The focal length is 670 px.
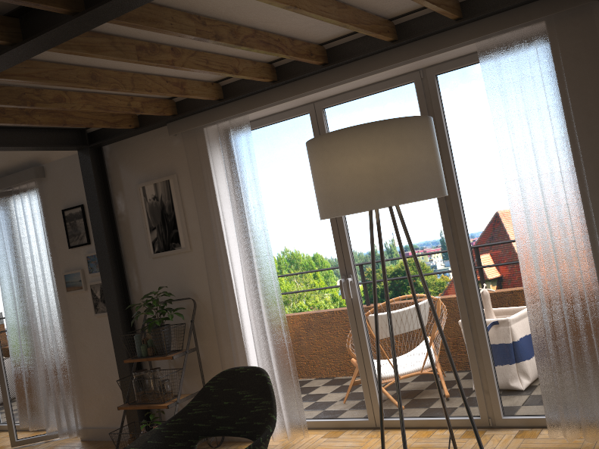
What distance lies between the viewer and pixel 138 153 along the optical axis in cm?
519

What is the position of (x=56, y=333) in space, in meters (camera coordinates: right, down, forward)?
(-2.07, 0.93, 5.85)

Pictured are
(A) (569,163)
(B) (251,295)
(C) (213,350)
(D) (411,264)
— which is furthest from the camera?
(C) (213,350)

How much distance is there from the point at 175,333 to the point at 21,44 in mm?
2909

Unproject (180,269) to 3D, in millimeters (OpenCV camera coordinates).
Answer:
(-886, 338, 5072)

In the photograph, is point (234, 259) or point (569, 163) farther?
point (234, 259)

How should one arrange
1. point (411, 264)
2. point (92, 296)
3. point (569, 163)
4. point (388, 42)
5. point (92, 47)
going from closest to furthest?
point (92, 47)
point (569, 163)
point (388, 42)
point (411, 264)
point (92, 296)

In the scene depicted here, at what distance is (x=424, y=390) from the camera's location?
4.33 meters

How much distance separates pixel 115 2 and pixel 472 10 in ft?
6.52

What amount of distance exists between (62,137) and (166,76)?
1386mm

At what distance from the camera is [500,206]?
3934mm

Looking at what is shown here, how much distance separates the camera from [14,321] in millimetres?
6045

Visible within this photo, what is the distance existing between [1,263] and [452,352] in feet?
13.3

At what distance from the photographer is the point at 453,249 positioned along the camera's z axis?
4.11 meters

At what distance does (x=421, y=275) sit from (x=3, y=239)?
480 cm

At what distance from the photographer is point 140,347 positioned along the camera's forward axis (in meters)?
4.93

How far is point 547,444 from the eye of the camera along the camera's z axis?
3670mm

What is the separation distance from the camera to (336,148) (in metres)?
2.19

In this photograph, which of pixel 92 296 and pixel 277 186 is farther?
pixel 92 296

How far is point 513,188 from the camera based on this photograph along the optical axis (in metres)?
3.62

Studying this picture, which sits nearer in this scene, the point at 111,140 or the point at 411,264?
the point at 411,264

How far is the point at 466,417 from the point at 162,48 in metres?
2.84

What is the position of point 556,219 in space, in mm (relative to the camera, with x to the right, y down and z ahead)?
(1351, -27, 3465)
